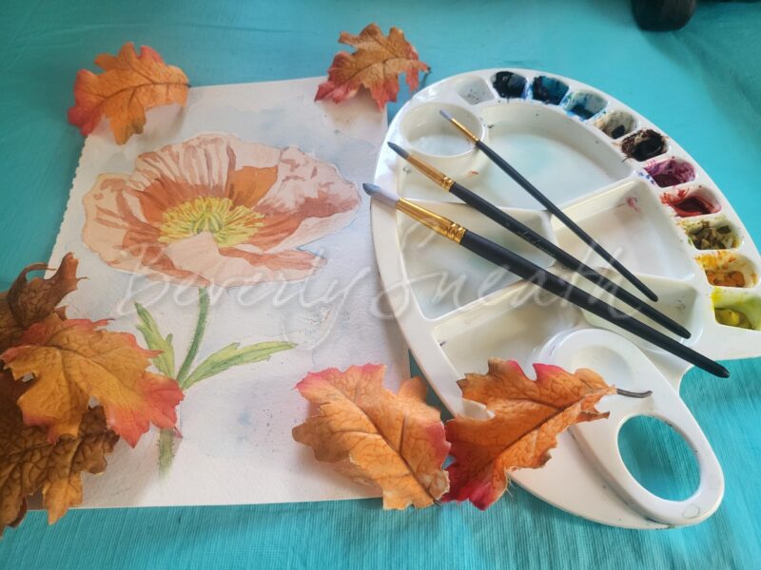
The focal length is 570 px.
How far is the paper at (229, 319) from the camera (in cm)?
36.3
